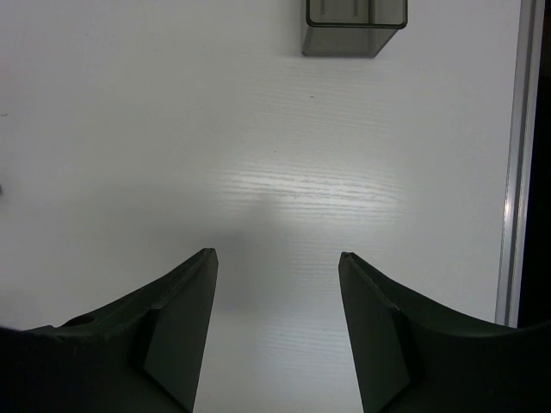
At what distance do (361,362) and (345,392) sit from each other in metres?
0.261

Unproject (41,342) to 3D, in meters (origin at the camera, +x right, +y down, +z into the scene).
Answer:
(-0.031, 0.017, 0.043)

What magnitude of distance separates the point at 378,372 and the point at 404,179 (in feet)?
0.881

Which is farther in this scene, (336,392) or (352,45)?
(336,392)

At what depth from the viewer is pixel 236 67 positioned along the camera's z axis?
319 millimetres

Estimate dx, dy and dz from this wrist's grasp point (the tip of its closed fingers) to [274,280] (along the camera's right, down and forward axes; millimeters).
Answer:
(-4, 46, 177)

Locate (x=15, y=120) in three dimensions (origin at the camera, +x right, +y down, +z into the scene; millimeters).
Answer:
(-246, -84, 308)

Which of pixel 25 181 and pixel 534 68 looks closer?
pixel 25 181

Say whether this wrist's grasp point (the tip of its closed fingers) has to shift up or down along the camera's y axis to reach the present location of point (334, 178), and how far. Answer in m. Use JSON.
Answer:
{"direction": "up", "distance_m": 0.052}

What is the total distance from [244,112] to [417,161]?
17.4cm

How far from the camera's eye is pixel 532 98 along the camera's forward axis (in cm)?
33.9

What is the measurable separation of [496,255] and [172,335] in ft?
1.144

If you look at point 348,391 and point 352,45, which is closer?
point 352,45

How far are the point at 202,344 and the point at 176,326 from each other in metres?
0.036

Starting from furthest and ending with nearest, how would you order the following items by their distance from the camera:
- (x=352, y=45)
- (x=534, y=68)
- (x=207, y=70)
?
(x=534, y=68)
(x=207, y=70)
(x=352, y=45)

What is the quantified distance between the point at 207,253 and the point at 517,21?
1.278ft

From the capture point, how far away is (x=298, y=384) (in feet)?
1.080

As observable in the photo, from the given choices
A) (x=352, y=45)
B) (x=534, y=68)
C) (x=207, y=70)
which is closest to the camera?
(x=352, y=45)

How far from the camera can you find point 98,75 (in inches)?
12.26

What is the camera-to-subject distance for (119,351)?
6.1cm

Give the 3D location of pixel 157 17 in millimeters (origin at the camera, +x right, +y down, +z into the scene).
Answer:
(-116, -181, 313)

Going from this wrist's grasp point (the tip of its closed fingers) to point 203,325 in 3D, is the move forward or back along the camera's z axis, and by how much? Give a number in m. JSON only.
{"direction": "back", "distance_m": 0.025}

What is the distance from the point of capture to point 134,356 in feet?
0.221

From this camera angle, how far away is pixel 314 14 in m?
0.263

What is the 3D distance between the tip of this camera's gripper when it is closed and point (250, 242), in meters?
0.177

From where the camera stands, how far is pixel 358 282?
112mm

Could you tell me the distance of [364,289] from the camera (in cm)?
10.3
